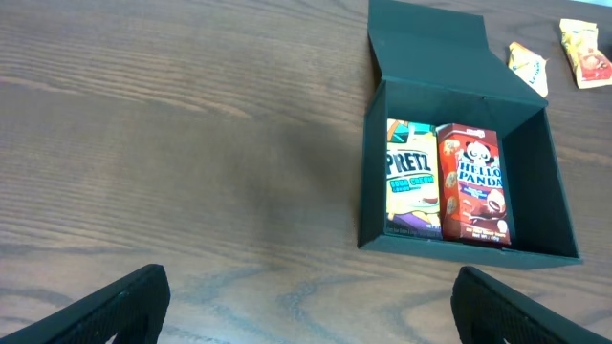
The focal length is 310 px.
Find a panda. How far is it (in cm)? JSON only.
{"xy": [476, 154], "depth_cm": 36.0}
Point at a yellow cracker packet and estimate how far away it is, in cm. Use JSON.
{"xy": [591, 67], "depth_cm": 48.1}
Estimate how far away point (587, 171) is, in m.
0.43
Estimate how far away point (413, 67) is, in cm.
38.3
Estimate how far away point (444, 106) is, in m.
0.38
